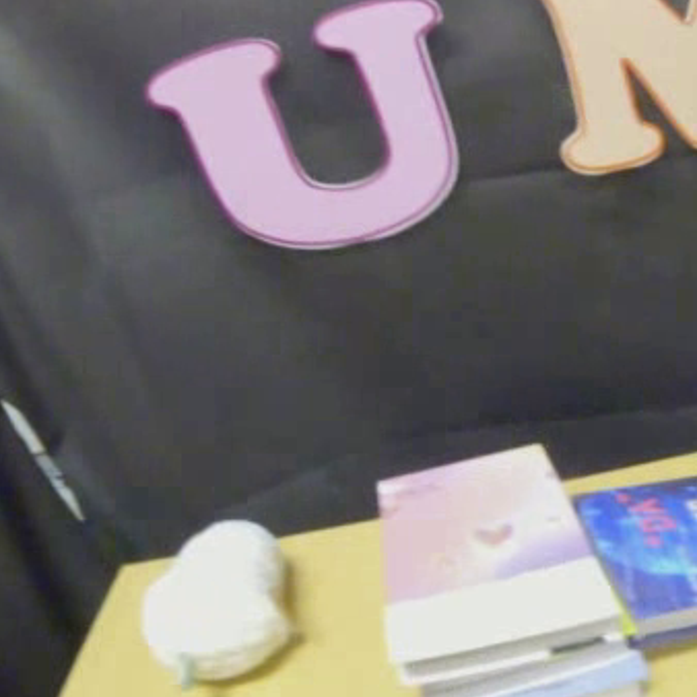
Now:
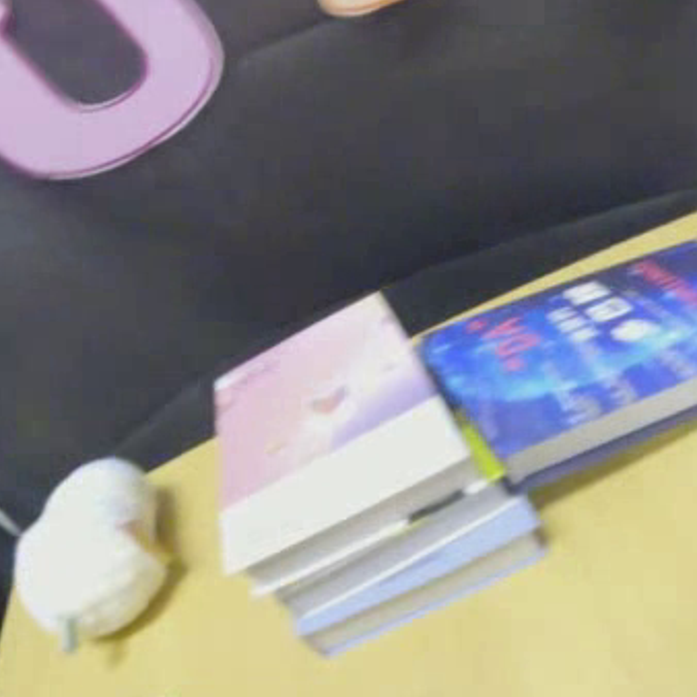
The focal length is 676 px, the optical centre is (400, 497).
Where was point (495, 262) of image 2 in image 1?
[633, 430]
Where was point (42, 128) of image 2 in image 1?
[270, 189]
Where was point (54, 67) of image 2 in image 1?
[301, 133]
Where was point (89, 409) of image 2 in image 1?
[220, 461]
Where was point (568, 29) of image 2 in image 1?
out of view
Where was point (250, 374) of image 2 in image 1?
[414, 487]
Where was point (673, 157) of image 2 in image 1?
out of view
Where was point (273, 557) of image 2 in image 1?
[431, 659]
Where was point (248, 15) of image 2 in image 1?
[491, 143]
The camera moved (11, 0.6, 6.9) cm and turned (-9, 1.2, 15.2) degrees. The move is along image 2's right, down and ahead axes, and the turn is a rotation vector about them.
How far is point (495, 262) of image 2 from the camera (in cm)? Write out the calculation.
Match in image 1: (633, 430)
Lens distortion: too large to triangulate
Depth: about 77.3 cm
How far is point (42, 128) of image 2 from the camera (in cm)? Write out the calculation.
Match in image 1: (270, 189)
Lens distortion: too large to triangulate
Depth: about 53.9 cm
